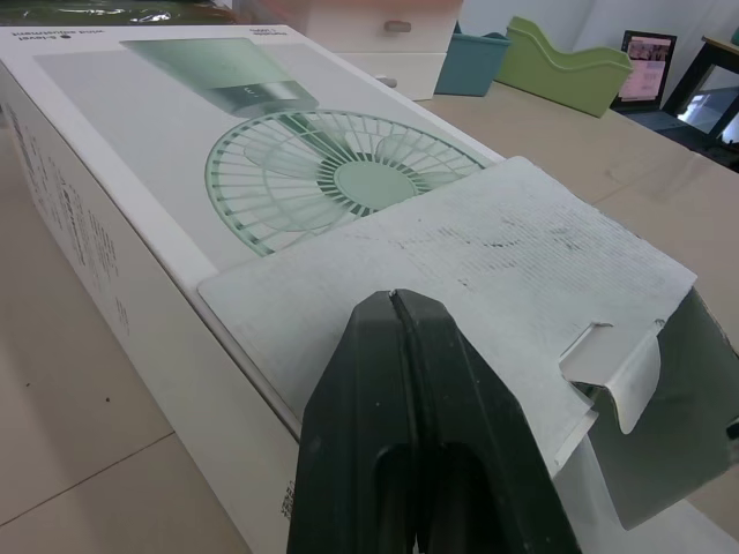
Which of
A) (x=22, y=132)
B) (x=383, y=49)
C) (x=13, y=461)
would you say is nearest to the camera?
(x=13, y=461)

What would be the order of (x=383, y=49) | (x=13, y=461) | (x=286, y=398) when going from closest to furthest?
(x=286, y=398), (x=13, y=461), (x=383, y=49)

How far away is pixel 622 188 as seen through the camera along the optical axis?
44.1 cm

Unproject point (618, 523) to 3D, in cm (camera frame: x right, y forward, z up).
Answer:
(9.3, 17.0, -9.4)

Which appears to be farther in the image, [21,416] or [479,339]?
[21,416]

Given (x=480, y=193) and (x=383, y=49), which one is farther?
(x=383, y=49)

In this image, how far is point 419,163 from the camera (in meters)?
0.178

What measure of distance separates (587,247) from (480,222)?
39mm

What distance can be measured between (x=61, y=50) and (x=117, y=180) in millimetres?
93

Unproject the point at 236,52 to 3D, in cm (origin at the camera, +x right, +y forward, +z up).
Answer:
(-6.5, 21.6, 10.7)

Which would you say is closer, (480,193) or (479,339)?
(479,339)

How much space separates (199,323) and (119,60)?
13.9 centimetres

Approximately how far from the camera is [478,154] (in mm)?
198

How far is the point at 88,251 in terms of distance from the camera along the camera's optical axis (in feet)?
0.563

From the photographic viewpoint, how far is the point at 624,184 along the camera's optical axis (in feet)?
1.474

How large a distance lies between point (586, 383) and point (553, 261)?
48 millimetres

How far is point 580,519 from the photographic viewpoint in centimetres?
16.6

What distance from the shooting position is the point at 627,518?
157 mm

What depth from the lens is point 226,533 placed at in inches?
5.73

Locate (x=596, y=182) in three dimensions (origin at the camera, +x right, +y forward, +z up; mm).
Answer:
(215, 435, 89)

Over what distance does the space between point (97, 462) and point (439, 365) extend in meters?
0.143

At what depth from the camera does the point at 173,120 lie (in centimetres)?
15.9

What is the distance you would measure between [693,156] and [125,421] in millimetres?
682
